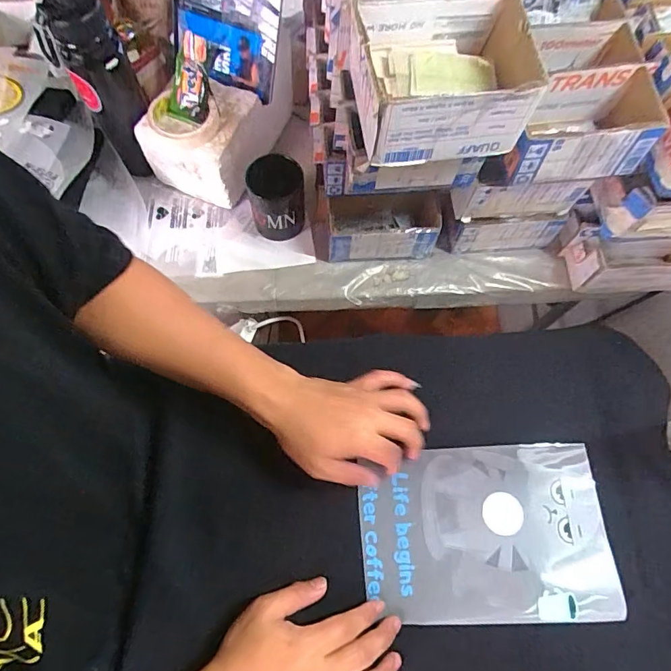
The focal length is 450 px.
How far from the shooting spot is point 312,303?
685 mm

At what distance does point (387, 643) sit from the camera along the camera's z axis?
382mm

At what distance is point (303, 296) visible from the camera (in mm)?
677

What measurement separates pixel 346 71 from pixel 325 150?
0.417ft

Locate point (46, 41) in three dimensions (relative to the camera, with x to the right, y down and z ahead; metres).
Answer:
(-0.352, -0.356, 0.552)

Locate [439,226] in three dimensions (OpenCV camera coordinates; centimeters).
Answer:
(14.2, -14.8, 63.2)

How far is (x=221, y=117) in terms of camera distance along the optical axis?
0.65 meters

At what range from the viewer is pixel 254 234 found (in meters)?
0.71

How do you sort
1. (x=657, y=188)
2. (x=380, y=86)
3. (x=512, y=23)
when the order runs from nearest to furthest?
(x=380, y=86) < (x=512, y=23) < (x=657, y=188)

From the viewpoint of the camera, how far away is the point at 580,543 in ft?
1.41

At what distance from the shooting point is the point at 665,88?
1.780 ft

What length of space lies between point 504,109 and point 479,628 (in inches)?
18.68

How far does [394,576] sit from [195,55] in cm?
67.4

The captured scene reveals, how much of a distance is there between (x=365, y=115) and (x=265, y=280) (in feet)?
0.97

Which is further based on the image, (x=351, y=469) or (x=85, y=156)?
(x=85, y=156)

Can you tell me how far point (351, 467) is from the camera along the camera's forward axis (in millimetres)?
414

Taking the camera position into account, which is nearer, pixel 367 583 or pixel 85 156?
pixel 367 583

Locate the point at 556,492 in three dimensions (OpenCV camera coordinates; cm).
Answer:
(21.9, 15.7, 44.8)

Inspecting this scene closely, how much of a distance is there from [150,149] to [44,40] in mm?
168

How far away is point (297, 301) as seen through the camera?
68.0cm

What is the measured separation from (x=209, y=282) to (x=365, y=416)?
0.39 meters

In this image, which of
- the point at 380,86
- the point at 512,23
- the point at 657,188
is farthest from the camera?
the point at 657,188

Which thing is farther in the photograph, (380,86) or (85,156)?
(85,156)
